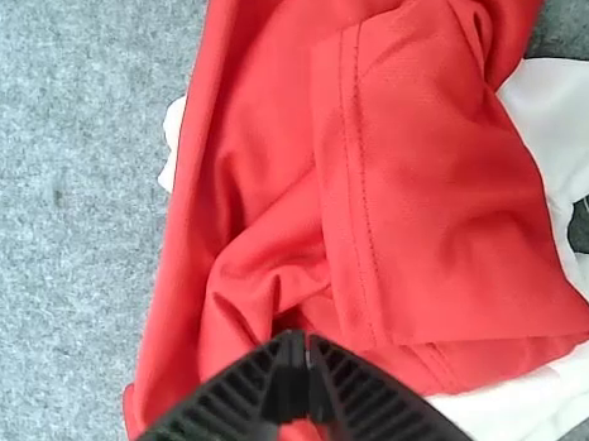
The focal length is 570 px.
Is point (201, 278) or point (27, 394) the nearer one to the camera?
point (201, 278)

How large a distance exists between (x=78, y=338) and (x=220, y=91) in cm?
16.0

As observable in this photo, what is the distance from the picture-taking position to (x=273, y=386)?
4.45 inches

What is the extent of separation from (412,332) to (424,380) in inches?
0.88

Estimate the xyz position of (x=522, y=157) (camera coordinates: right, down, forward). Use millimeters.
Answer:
(75, -21, 184)

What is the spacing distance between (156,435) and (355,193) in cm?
11.1

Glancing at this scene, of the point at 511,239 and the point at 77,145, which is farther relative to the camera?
the point at 77,145

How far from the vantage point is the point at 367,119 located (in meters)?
0.180

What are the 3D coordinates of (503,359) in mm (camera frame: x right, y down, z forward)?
(73, 48, 192)

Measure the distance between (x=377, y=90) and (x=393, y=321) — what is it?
77 mm

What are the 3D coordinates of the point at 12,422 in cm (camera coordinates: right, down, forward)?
(-14.6, 10.5, 30.4)

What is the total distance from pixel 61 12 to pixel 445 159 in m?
0.204

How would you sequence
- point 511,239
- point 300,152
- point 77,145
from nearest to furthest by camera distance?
point 511,239 < point 300,152 < point 77,145

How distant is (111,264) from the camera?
28.6cm

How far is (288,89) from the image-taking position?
20.1 cm

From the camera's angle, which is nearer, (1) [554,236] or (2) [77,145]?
(1) [554,236]

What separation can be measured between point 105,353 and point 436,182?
0.194 m

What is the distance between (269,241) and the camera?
20.0 cm

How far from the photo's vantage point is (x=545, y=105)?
200 mm

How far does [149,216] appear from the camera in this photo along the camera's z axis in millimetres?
280

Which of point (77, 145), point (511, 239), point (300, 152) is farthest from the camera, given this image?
point (77, 145)

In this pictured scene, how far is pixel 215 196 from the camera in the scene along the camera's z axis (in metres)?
0.208

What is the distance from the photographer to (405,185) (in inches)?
7.16
